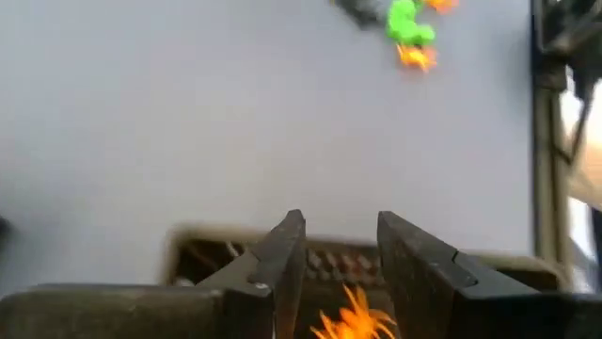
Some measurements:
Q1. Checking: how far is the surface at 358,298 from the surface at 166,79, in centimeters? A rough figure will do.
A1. Roughly 18cm

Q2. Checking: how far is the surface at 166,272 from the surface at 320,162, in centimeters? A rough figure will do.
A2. Roughly 11cm

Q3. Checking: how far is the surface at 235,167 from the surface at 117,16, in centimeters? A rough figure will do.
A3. Roughly 15cm

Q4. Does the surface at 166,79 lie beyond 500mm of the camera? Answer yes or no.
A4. No

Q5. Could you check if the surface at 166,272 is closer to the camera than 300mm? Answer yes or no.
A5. Yes

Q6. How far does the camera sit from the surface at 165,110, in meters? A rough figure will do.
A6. Roughly 0.20m

